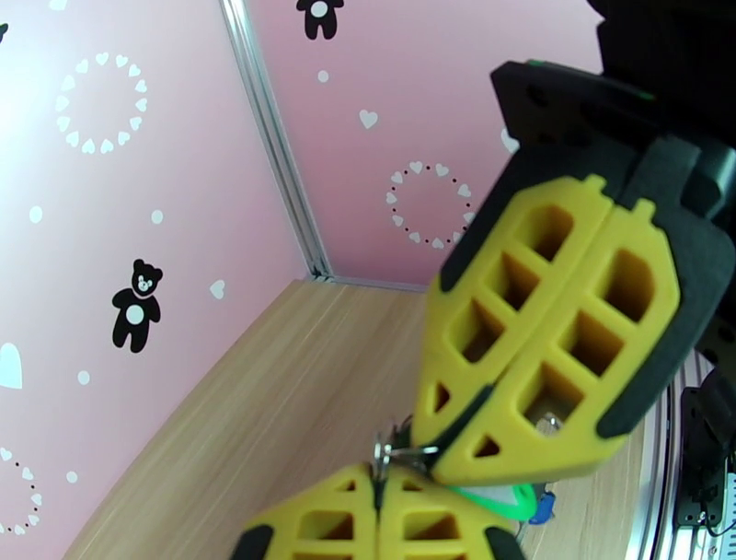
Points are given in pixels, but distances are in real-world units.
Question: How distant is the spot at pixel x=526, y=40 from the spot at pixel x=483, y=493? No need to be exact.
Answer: 57 centimeters

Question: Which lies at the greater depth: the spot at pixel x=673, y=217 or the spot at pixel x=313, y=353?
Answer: the spot at pixel x=313, y=353

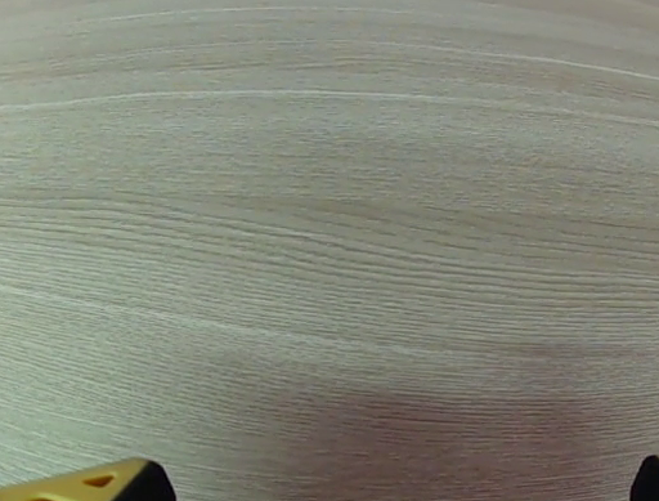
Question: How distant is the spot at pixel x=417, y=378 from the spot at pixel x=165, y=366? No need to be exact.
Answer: 9 centimeters

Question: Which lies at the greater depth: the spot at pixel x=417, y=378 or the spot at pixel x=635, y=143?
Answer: the spot at pixel x=635, y=143

